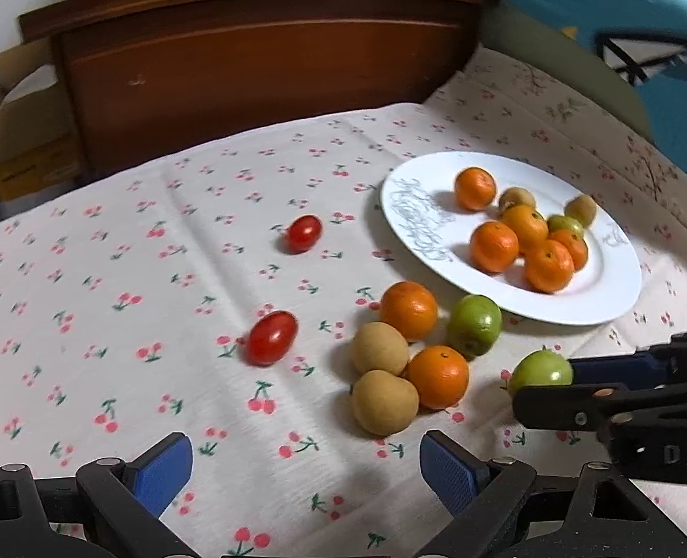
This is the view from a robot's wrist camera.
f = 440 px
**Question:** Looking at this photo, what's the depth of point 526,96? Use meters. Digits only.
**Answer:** 0.413

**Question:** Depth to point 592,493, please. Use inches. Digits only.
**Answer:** 2.8

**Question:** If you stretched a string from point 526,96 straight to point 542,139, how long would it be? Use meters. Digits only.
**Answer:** 0.053

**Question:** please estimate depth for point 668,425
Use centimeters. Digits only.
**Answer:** 9.5

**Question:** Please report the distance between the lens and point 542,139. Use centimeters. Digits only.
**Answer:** 40.7

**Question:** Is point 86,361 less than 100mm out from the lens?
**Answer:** no

